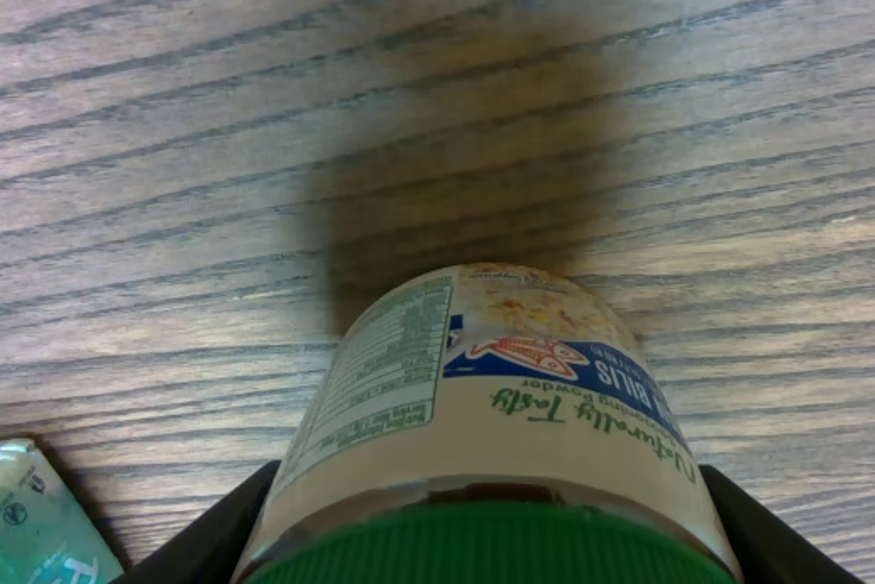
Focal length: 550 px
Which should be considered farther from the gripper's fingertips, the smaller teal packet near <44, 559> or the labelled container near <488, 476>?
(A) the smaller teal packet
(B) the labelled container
A
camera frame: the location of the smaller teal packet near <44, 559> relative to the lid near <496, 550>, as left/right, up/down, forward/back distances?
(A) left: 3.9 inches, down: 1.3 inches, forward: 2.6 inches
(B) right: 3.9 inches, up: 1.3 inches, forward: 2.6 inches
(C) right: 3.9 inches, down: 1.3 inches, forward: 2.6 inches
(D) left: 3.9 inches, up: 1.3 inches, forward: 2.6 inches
A
